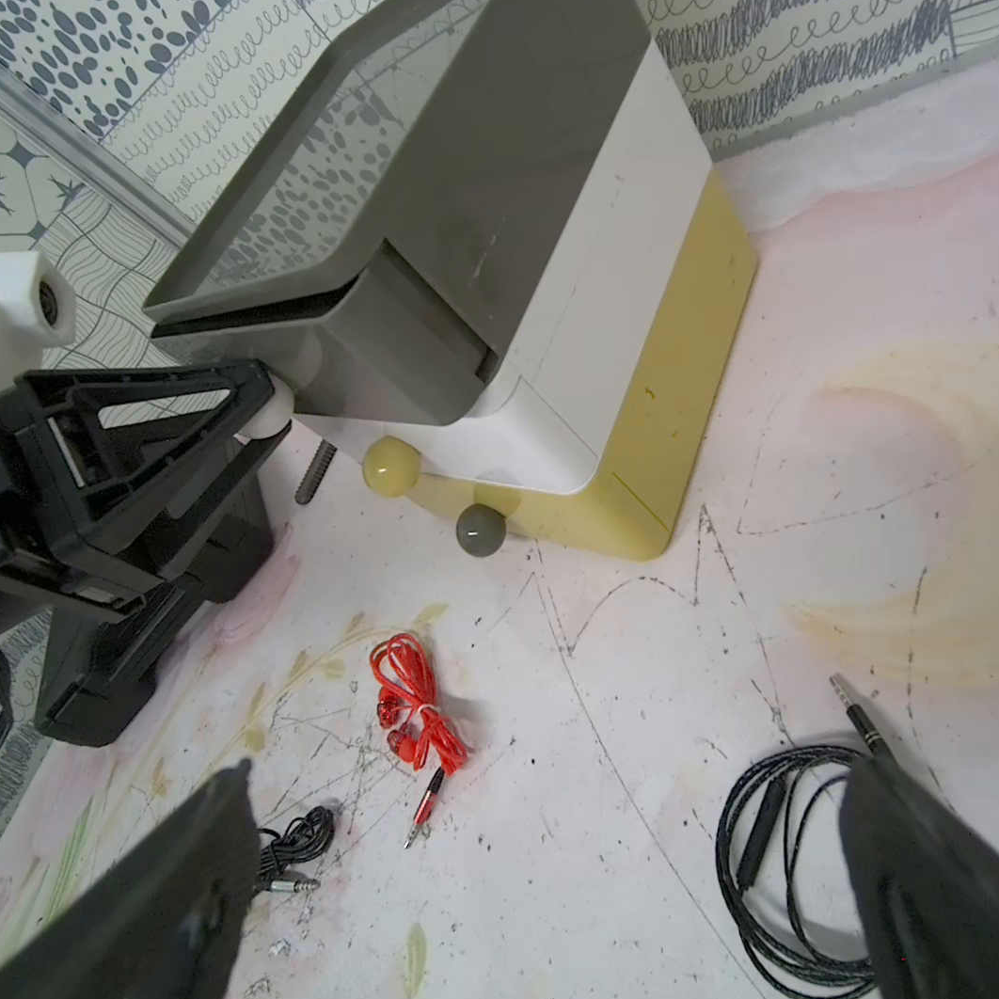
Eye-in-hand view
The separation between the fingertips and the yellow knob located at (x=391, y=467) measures two hundred thirty-four millimetres.
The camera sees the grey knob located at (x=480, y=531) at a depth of three hundred fifty-four millimetres.
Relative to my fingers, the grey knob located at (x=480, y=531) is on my left.
